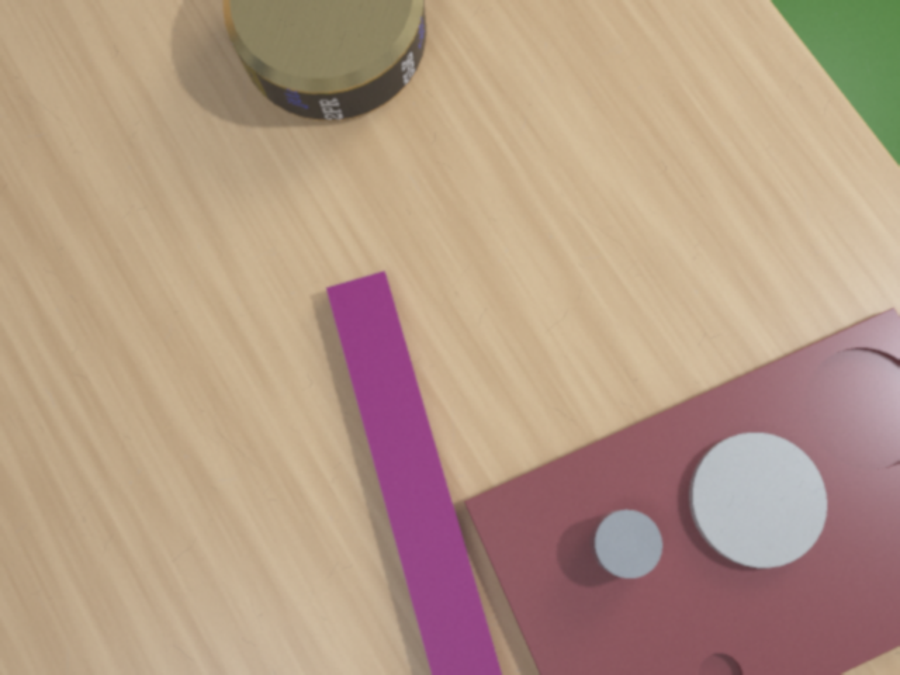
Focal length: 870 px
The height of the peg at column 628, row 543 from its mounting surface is 0.016 m.
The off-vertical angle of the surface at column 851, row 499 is 90°.
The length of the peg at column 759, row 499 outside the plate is 0.006 m.
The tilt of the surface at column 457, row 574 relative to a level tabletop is 0°.
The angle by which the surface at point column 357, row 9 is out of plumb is 90°.
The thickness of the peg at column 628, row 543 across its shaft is 0.025 m.
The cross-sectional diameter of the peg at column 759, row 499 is 0.051 m.
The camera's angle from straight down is 12°.
